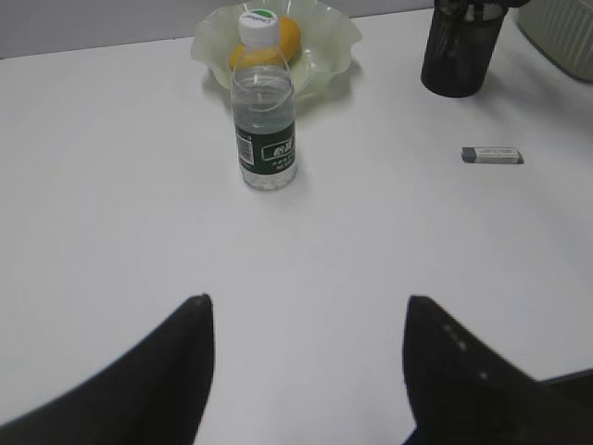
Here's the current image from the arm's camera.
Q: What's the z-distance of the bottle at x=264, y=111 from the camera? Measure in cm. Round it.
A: About 40 cm.
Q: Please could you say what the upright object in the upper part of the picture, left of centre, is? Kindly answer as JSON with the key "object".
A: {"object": "bottle"}
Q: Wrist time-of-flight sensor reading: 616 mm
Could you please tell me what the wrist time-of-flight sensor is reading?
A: The wrist time-of-flight sensor is reading 616 mm.
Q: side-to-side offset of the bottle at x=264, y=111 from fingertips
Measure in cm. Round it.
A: Maybe 3 cm to the left.
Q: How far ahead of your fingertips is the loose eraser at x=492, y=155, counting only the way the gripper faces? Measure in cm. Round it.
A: 38 cm.
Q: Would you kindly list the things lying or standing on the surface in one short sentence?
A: There is a clear bottle, a pale bowl holding orange-yellow items, a black cylindrical object, a small grey and white block, and part of a ribbed greenish-grey object.
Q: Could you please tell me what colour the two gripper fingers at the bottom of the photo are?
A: Black
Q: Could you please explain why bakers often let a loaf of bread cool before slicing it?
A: Cooling lets the crumb set, so the bread slices cleanly instead of turning gummy.
